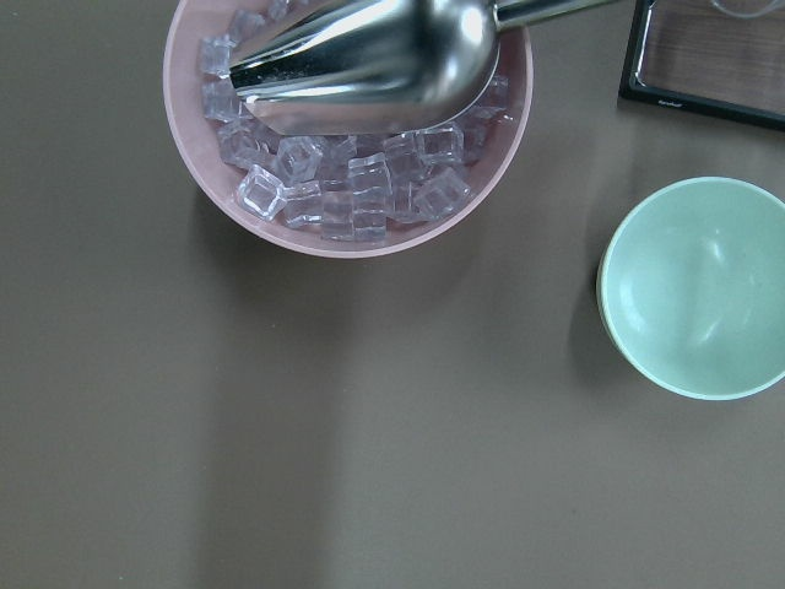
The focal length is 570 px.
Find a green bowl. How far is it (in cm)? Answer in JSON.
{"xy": [698, 288], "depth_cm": 38.7}
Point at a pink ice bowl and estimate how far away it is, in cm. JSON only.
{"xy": [196, 147], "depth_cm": 31.8}
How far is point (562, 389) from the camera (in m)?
0.392
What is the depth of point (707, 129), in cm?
40.0
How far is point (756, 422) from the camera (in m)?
0.391
